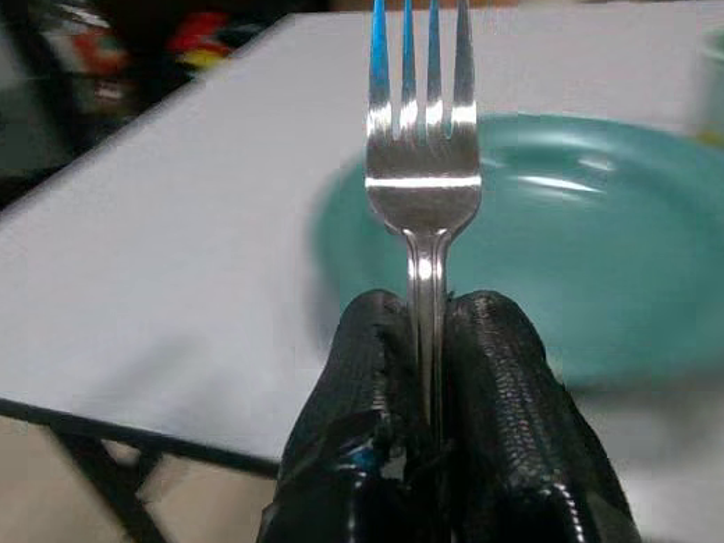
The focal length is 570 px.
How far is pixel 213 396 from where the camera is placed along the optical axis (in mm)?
248

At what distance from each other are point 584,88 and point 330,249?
0.986ft

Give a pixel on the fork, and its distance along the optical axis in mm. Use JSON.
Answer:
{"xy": [422, 155], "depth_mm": 117}

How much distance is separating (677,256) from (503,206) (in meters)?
0.093

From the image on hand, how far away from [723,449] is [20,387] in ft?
0.981

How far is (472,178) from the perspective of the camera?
0.375 feet

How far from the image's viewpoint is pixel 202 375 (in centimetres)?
25.8

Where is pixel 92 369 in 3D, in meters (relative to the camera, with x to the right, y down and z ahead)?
(-0.128, 0.047, 0.272)

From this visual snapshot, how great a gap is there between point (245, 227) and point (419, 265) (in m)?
0.255

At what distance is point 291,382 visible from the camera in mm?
247

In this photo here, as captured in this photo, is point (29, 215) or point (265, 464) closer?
point (265, 464)

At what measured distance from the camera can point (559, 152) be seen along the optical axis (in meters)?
0.328

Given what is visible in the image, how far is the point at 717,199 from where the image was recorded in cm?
27.0

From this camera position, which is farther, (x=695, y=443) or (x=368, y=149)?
(x=695, y=443)

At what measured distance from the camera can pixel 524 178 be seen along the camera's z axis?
12.96 inches

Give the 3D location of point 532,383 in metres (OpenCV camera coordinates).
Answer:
(0.020, 0.013, 0.066)

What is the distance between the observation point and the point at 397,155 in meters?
0.117

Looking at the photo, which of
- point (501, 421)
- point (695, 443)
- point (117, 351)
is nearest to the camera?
point (501, 421)
